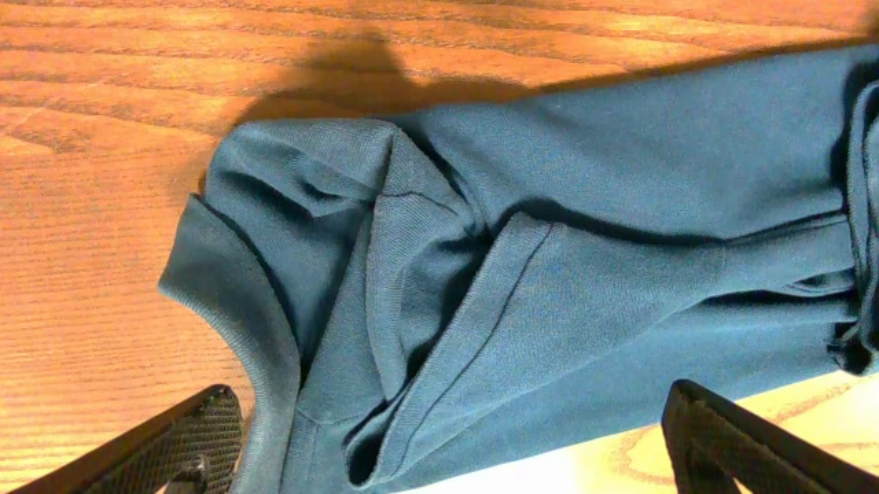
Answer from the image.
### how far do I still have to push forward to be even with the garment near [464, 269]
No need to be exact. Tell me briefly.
About 0.13 metres.

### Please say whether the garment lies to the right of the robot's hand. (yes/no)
yes

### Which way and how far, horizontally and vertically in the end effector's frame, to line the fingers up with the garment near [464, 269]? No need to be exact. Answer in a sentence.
Shift 0.01 metres to the right and 0.04 metres down.

